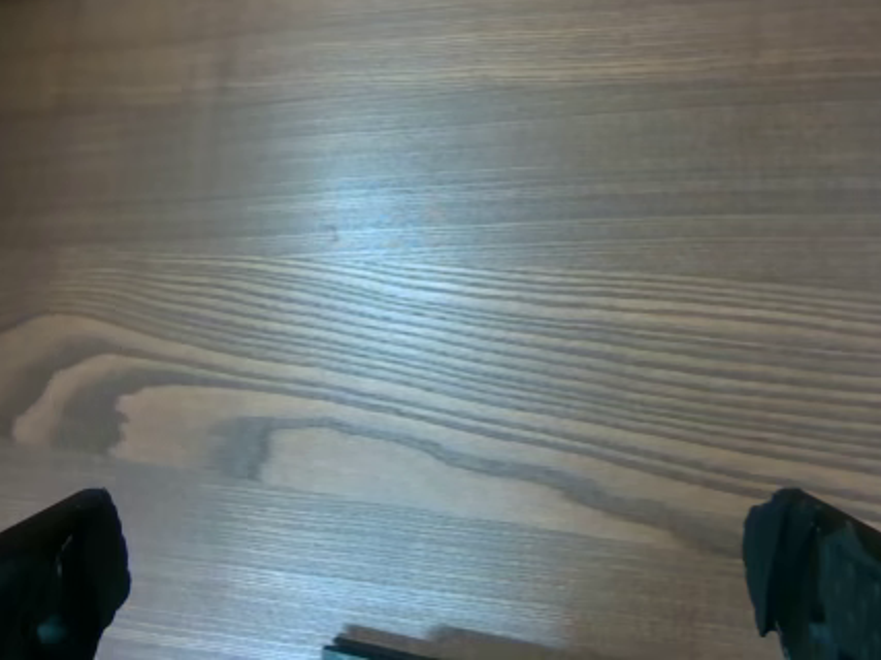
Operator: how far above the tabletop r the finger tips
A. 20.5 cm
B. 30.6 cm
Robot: B
